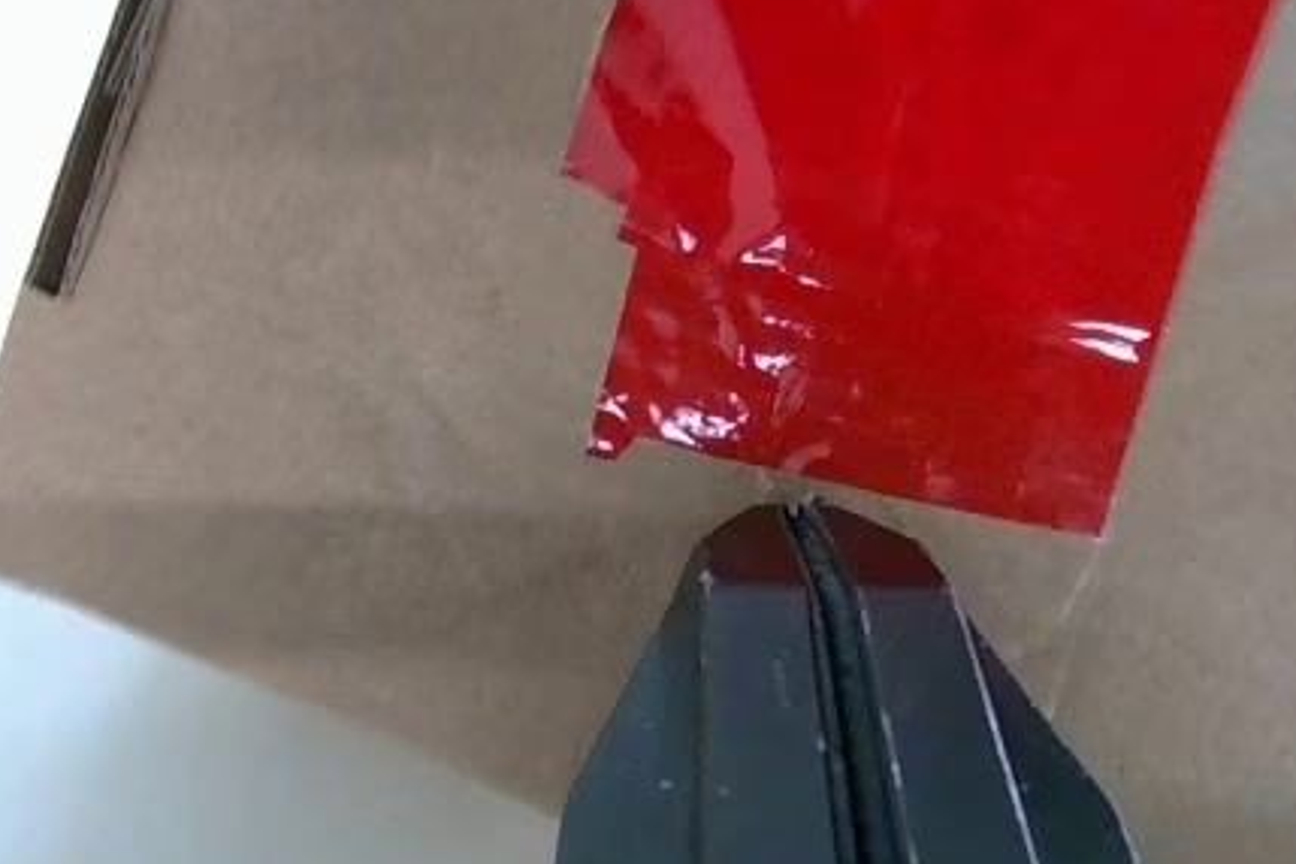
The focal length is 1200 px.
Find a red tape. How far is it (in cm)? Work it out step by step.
Location: (907, 273)
Endpoints: (584, 88), (1175, 282)
Span in the image = sqrt((1175 - 584)^2 + (282 - 88)^2) = 622 px
Real span: about 5.2 cm
Depth = focal length * real span / span in the image = 1200 * 5.2 / 622 = 10.0 cm
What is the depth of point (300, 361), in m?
0.11
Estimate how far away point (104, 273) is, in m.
0.11
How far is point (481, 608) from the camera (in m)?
0.10
